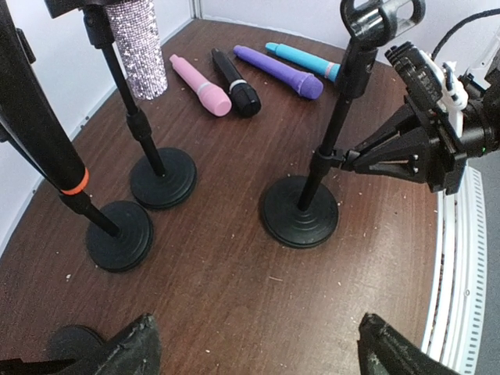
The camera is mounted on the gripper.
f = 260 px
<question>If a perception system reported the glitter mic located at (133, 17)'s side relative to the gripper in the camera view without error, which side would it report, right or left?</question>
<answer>left</answer>
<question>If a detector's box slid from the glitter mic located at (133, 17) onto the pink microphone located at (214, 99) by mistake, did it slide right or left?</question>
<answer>right</answer>
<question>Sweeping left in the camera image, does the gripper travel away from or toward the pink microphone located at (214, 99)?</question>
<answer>toward</answer>
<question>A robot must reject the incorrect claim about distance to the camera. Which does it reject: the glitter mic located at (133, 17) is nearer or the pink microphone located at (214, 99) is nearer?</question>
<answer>the pink microphone is nearer</answer>
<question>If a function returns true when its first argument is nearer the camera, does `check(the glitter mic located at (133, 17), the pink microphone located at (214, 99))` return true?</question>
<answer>yes</answer>
